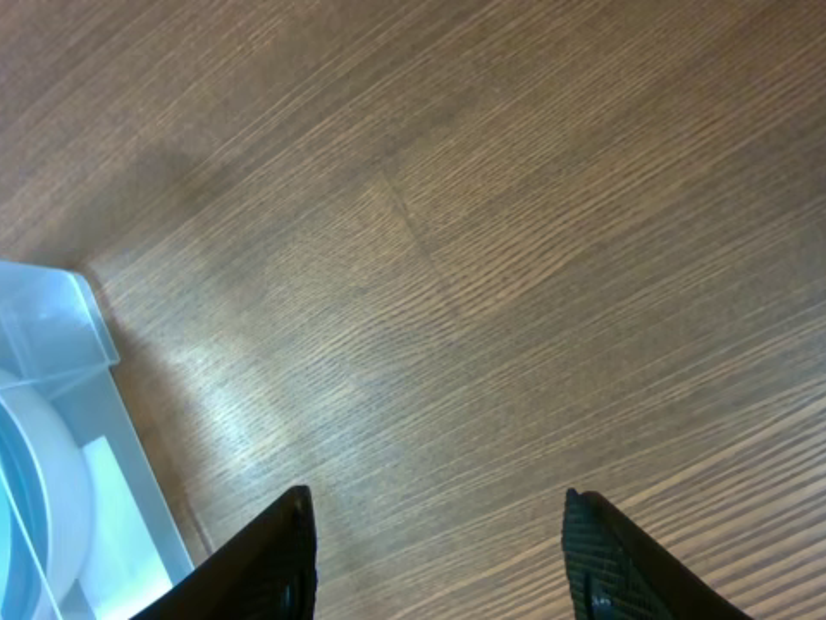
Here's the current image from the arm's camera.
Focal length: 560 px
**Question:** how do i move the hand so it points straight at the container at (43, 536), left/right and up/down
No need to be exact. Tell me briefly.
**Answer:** Roughly 22 cm left and 17 cm down.

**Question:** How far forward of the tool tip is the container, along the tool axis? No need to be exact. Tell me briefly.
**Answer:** Around 15 cm to go.

